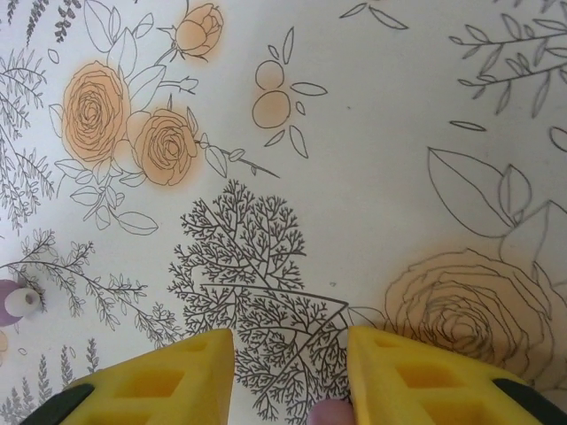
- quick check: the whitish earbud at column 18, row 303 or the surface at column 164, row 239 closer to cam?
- The surface at column 164, row 239 is closest.
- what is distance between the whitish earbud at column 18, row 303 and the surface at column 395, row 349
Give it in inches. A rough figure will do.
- roughly 6 in
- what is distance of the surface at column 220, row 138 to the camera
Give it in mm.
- About 110 mm from the camera.
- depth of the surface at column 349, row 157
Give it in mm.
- Close to 93 mm.
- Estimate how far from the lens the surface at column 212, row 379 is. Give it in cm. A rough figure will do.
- Estimated at 7 cm.
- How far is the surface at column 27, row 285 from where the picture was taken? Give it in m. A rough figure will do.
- About 0.16 m from the camera.
